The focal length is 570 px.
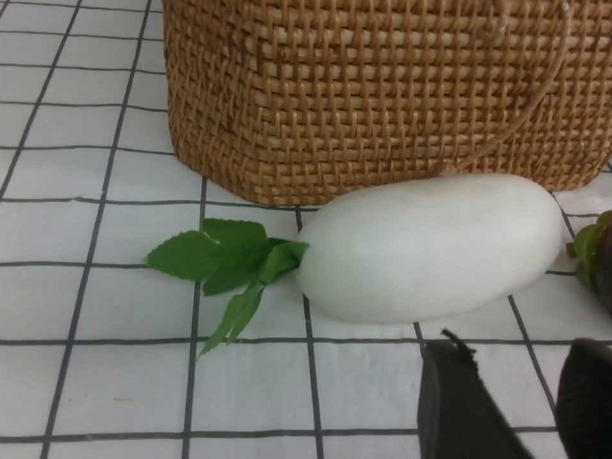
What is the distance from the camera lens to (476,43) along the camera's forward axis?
0.792 feet

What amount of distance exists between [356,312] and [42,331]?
0.125 metres

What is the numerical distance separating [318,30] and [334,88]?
27 mm

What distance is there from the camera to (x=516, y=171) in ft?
0.994

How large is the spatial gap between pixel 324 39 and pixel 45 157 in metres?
0.158

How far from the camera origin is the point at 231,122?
0.258m

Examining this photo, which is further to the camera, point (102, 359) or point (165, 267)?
point (165, 267)

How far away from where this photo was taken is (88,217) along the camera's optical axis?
266 millimetres

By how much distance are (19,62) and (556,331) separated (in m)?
0.331

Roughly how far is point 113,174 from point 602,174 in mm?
273

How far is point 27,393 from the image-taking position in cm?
20.4

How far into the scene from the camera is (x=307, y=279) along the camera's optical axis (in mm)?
234

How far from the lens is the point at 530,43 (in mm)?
246

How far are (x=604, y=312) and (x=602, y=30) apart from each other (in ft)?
0.404

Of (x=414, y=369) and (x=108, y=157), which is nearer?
(x=414, y=369)

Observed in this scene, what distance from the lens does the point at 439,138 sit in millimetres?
274

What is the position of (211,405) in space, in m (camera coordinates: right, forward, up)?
(-0.035, 0.209, -0.065)

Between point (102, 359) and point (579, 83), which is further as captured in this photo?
point (579, 83)

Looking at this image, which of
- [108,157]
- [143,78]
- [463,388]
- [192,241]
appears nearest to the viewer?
[463,388]

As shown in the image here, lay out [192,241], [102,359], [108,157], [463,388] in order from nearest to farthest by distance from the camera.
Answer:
1. [463,388]
2. [102,359]
3. [192,241]
4. [108,157]

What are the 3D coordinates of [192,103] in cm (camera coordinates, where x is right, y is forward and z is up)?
(-5.3, 26.8, 5.9)

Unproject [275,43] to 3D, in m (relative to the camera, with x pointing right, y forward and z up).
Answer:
(-0.012, 0.226, 0.073)

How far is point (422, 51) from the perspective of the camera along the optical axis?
0.786 ft
